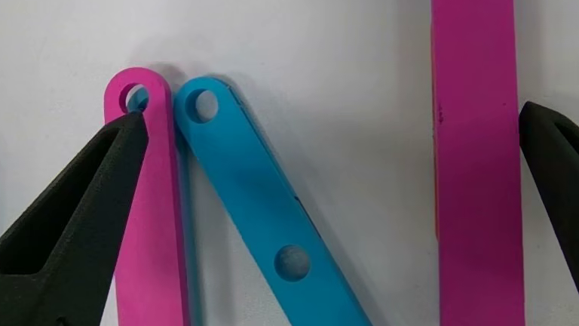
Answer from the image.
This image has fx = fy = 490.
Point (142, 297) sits 0.138 metres from the camera.
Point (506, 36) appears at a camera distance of 0.121 metres.
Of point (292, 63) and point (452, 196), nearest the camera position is point (452, 196).
